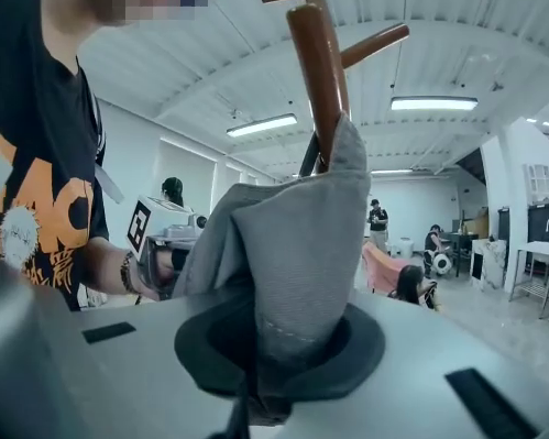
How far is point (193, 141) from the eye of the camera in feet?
10.321

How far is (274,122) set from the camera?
208.5 centimetres

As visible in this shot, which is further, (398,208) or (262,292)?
(398,208)

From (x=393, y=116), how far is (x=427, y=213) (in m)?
3.454

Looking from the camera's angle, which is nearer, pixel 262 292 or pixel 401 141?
pixel 262 292

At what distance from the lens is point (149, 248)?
154 millimetres

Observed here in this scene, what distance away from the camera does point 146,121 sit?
2203 mm

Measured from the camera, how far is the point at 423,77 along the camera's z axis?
108.5 centimetres

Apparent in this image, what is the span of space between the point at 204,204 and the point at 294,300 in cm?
412.5

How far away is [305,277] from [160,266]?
0.530 ft

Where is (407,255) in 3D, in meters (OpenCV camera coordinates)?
(4.136, 1.291, 4.346)

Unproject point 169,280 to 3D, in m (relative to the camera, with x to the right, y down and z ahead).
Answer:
(-0.114, 0.069, 0.167)

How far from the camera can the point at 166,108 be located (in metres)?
1.946

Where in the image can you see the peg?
(320, 70)

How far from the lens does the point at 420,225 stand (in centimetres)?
391.3

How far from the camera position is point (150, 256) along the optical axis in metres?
0.153

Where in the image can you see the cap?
(288, 236)

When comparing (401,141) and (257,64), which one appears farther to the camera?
(401,141)

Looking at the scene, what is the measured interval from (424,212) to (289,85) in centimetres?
496.1
